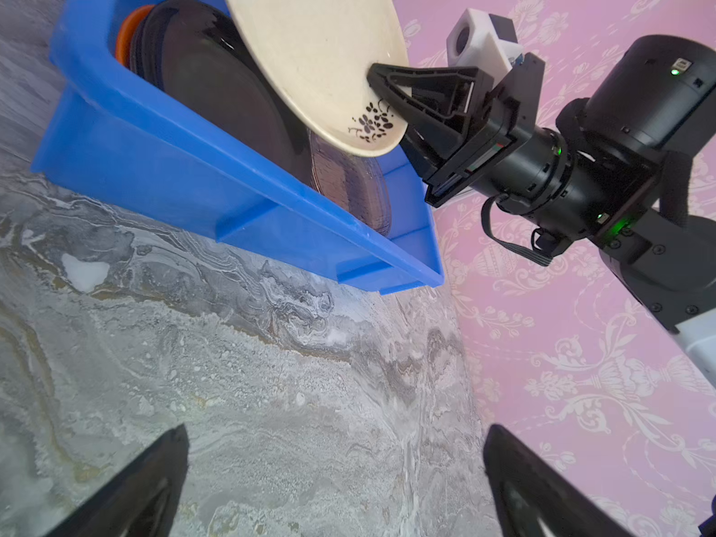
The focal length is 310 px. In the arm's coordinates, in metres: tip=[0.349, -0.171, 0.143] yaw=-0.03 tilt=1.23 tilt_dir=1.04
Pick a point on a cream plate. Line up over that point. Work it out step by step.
Cream plate: at (316, 42)
Where the gripper would land: (139, 444)
Gap right in the picture ≈ -0.005 m (measured in the arm's xy plane; from this camera angle, the point appears right of the landing spot)
Gap up in the picture ≈ 0.220 m
Picture right, in the arm's axes = (cos(yaw), sin(yaw)) = (cos(-0.03), sin(-0.03)) = (1.000, -0.030)
Picture up, in the arm's axes = (-sin(yaw), cos(yaw)) = (0.030, 1.000)
Move = gap right × picture right + gap up × picture up = -0.005 × (1.000, -0.030) + 0.220 × (0.030, 1.000) = (0.002, 0.220) m
Goal = tip + move = (0.349, -0.171) + (0.002, 0.220) = (0.351, 0.049) m
Distance to move = √(0.002² + 0.220²) = 0.220 m
Lined up before moving (within 0.02 m)? 0.220 ≥ 0.02, so no
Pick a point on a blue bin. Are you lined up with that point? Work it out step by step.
Blue bin: at (128, 148)
Where the gripper would land: (139, 444)
Gap right in the picture ≈ -0.064 m
Gap up in the picture ≈ 0.108 m
Picture right, in the arm's axes = (cos(yaw), sin(yaw)) = (cos(-0.03), sin(-0.03)) = (1.000, -0.030)
Picture up, in the arm's axes = (-sin(yaw), cos(yaw)) = (0.030, 1.000)
Move = gap right × picture right + gap up × picture up = -0.064 × (1.000, -0.030) + 0.108 × (0.030, 1.000) = (-0.061, 0.110) m
Goal = tip + move = (0.349, -0.171) + (-0.061, 0.110) = (0.288, -0.061) m
Distance to move = √((-0.061)² + 0.110²) = 0.126 m
Lined up (within 0.02 m)? 0.126 ≥ 0.02, so no
